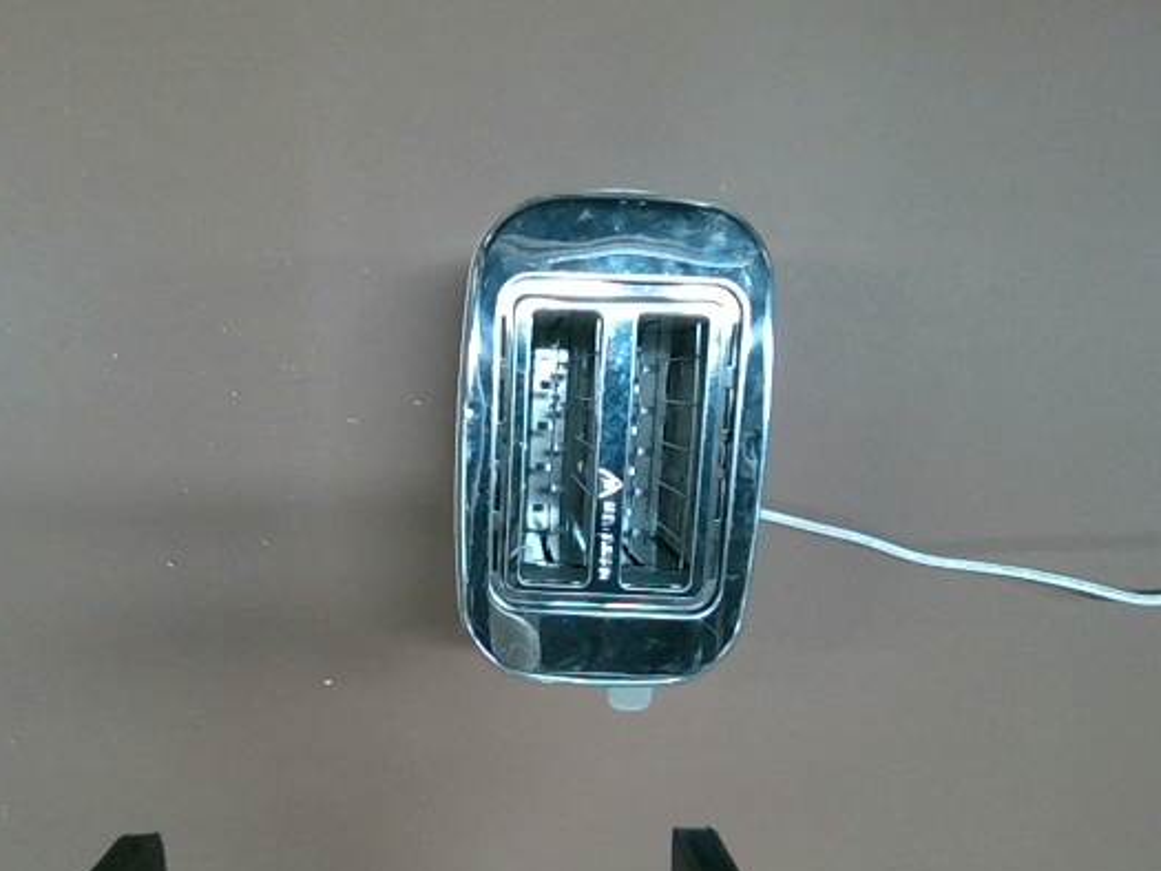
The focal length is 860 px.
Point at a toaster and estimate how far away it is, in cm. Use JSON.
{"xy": [615, 337], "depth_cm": 41.9}
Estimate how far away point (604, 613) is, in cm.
44.4
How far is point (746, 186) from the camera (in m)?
0.571
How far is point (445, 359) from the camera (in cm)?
59.8
